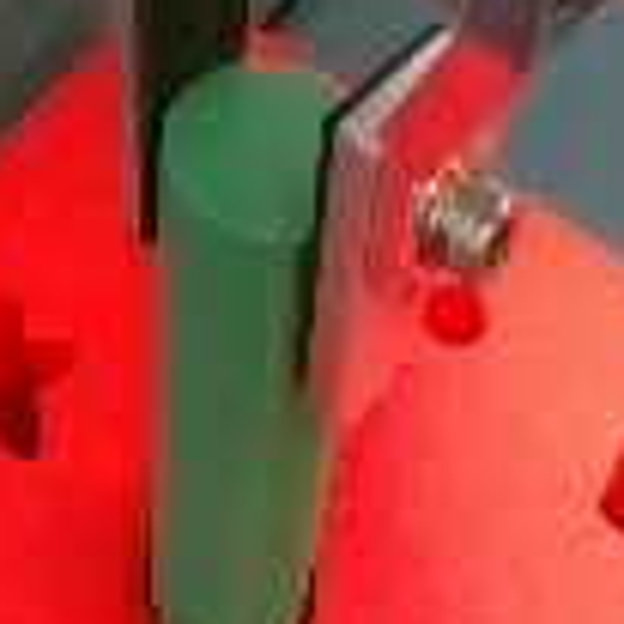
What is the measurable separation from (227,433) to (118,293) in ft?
0.285

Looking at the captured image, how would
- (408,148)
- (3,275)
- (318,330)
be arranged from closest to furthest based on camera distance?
1. (408,148)
2. (318,330)
3. (3,275)

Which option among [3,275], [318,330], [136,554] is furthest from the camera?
[3,275]

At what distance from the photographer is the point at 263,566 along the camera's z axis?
166 millimetres

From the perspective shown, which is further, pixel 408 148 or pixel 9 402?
pixel 9 402

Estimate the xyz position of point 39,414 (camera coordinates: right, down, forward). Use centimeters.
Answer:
(-6.7, 1.9, 22.9)

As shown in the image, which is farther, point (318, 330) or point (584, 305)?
point (584, 305)

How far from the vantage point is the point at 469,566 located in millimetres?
196

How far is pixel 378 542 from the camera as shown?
197 millimetres

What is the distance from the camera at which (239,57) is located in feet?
0.492

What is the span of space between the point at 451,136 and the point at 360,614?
0.329 ft

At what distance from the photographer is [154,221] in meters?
0.151

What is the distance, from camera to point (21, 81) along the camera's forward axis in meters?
0.283

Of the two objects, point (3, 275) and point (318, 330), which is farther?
point (3, 275)

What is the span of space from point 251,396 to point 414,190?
41 millimetres

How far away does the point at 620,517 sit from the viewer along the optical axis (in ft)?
0.757

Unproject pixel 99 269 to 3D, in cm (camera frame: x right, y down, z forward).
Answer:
(-5.2, -0.8, 22.9)

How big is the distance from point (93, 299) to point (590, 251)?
122mm

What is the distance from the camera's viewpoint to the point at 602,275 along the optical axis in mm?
241

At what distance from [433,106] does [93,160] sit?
0.158 metres

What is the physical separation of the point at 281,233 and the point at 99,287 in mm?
106

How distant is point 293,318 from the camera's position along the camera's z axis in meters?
0.136

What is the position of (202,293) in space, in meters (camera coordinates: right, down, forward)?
(-0.016, -0.002, 0.135)
